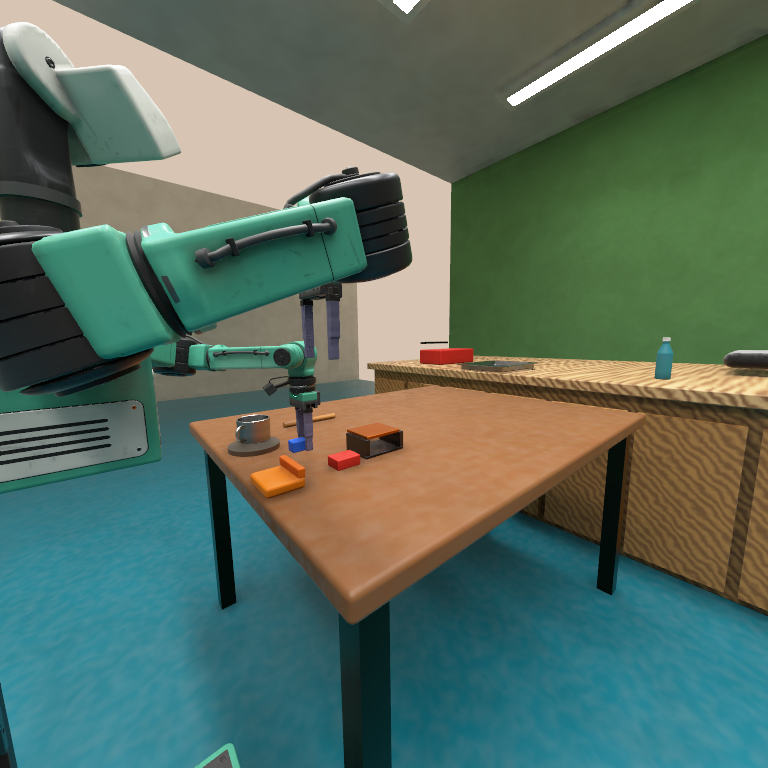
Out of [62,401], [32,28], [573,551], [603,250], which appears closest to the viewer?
[62,401]

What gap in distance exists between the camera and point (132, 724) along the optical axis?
980 mm

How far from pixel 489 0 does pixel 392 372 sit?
131.31 inches

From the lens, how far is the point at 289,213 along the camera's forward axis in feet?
0.804

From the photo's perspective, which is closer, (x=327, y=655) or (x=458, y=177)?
(x=327, y=655)

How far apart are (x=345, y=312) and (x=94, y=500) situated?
7.129m

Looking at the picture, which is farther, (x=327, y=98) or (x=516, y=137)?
(x=516, y=137)

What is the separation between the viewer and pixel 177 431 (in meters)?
4.174

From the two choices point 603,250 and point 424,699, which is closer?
point 424,699

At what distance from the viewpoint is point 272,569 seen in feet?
5.364

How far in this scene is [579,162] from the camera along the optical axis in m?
4.453

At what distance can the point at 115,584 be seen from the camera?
1.549 metres

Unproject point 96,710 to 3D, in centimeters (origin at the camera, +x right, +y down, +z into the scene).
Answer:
(-91.2, 103.6, 101.9)

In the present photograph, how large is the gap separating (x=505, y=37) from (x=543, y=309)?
10.467ft

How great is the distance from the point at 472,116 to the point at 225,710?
584.3 cm

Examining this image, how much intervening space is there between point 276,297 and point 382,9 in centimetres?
416.4

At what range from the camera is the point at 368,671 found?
0.503 metres

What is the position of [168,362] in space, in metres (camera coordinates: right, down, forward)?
(-0.461, -0.046, 0.688)

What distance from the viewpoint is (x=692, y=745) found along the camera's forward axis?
2.989ft

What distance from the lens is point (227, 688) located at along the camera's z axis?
1078 mm

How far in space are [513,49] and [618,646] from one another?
15.969 feet

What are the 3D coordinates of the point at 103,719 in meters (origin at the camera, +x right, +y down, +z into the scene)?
(-0.868, 1.039, 0.994)

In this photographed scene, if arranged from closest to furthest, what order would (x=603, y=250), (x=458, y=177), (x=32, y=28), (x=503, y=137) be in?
1. (x=32, y=28)
2. (x=603, y=250)
3. (x=503, y=137)
4. (x=458, y=177)
